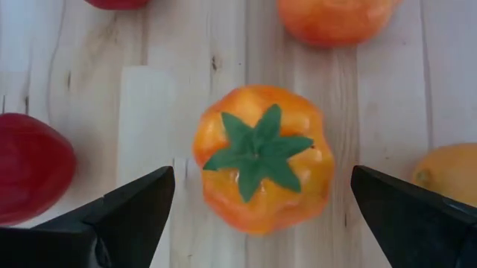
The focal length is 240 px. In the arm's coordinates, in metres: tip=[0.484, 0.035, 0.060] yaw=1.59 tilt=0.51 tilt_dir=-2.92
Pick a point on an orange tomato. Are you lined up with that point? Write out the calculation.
Orange tomato: pixel (277, 207)
Spot straight below the gripper: (263, 178)
Gap right in the image: about 0.006 m
Gap up in the image: about -0.012 m
Image right, in the arm's axes = (cos(yaw), sin(yaw)) = (cos(1.59), sin(1.59)) = (-0.019, 1.000)
Image up, in the arm's axes = (-sin(yaw), cos(yaw)) = (-1.000, -0.019)
Move = gap right * image right + gap up * image up = 0.006 * (-0.019, 1.000) + (-0.012) * (-1.000, -0.019) = (0.012, 0.006) m
Target = tip + move = (0.484, 0.035) + (0.012, 0.006) = (0.496, 0.041) m
Distance to move = sqrt(0.012^2 + 0.006^2) = 0.013 m
Lined up (within 0.02 m)? 0.013 < 0.02, so yes
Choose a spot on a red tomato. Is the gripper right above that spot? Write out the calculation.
Red tomato: pixel (37, 155)
Spot straight below the gripper: (263, 178)
Gap right in the image: about -0.133 m
Gap up in the image: about 0.014 m
Image right, in the arm's axes = (cos(yaw), sin(yaw)) = (cos(1.59), sin(1.59)) = (-0.019, 1.000)
Image up, in the arm's axes = (-sin(yaw), cos(yaw)) = (-1.000, -0.019)
Move = gap right * image right + gap up * image up = -0.133 * (-0.019, 1.000) + 0.014 * (-1.000, -0.019) = (-0.011, -0.133) m
Target = tip + move = (0.484, 0.035) + (-0.011, -0.133) = (0.473, -0.098) m
Distance to move = sqrt((-0.011)^2 + (-0.133)^2) = 0.133 m
Lined up (within 0.02 m)? 0.133 >= 0.02, so no
